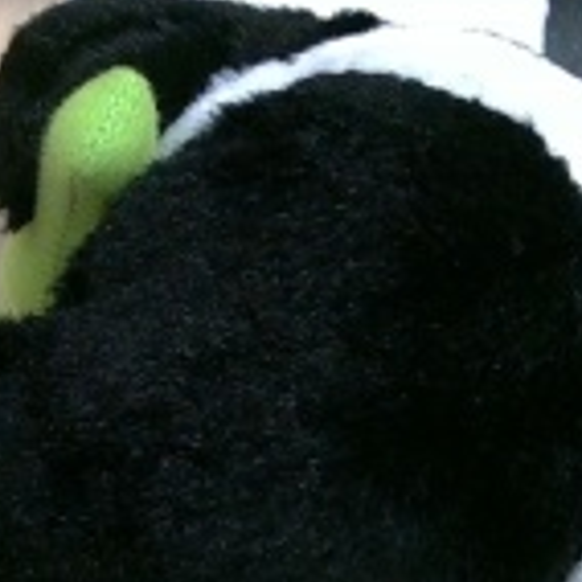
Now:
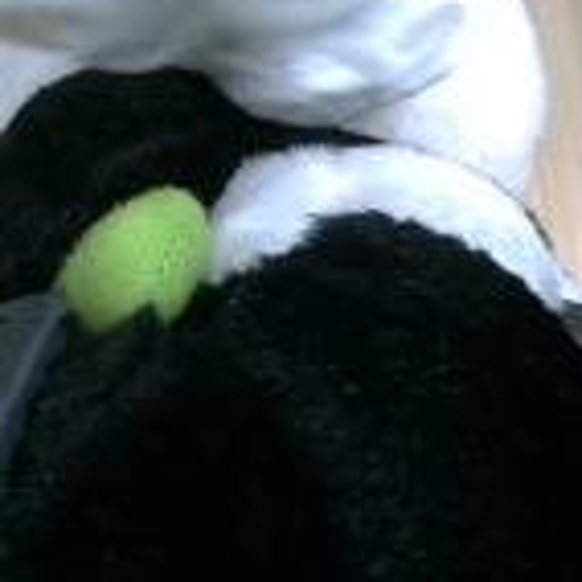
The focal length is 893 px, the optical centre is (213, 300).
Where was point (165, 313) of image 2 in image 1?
moved
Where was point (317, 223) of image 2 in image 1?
moved
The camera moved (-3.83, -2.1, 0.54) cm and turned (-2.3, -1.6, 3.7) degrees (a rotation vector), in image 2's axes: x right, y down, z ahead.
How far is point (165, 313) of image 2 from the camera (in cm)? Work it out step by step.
In image 1: it moved, so can't triangulate
Depth by eye ≈ 9.2 cm
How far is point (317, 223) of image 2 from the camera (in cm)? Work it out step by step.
In image 1: it moved, so can't triangulate
Depth by eye ≈ 9.6 cm
